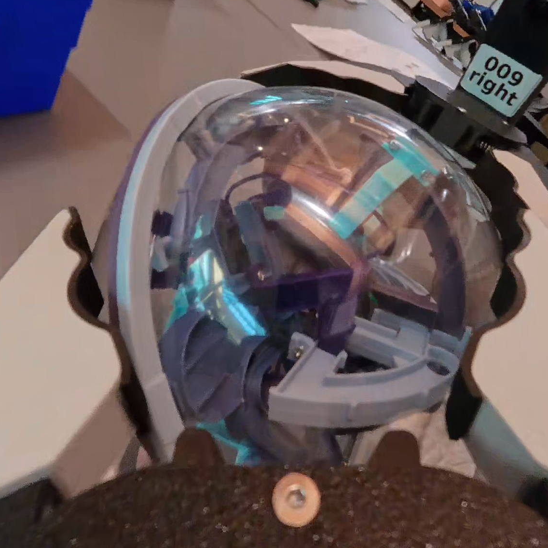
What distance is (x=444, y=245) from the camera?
0.408 ft

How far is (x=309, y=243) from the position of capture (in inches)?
4.59

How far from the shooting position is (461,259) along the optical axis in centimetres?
12.5

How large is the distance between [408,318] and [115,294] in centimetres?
8.4

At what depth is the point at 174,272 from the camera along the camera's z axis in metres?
0.110

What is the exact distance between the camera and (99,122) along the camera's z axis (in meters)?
0.281

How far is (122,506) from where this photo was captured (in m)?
0.054

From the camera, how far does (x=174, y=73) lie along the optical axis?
365mm

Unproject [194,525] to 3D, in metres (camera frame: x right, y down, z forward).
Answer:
(-0.009, 0.030, 0.052)

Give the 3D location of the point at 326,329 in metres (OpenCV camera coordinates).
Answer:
(0.016, 0.015, 0.115)

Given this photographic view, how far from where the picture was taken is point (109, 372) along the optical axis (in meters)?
0.075

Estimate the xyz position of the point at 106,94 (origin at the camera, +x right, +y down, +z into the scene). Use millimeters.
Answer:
(-130, -143, 301)

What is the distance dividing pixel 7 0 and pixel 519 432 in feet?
0.832

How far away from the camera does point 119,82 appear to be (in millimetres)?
316

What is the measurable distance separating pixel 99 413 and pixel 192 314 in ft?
0.140
